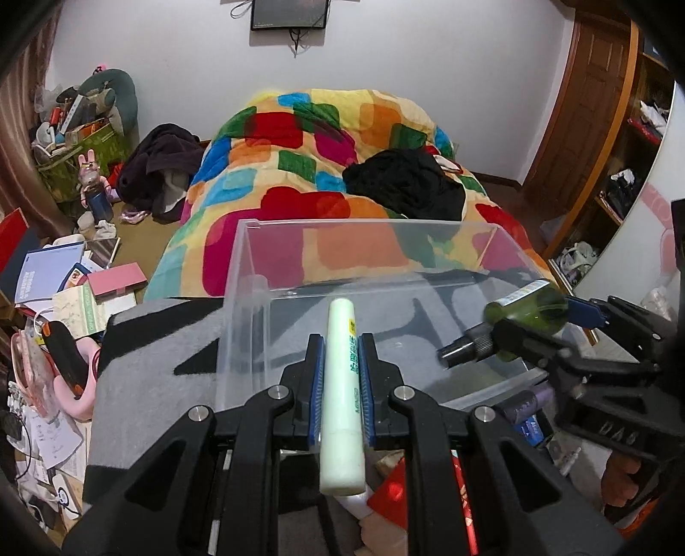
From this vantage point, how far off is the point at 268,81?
~1168 millimeters
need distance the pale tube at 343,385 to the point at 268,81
~1641 millimeters
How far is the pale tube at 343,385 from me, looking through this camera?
~87 millimeters
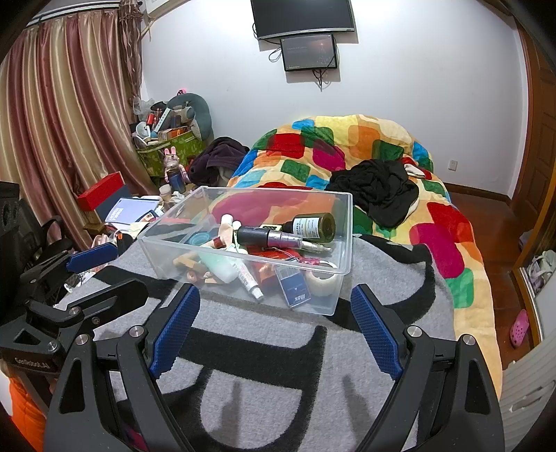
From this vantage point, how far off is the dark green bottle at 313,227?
~278 millimeters
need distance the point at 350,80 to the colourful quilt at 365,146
~941 millimeters
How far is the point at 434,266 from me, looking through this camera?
~248 millimeters
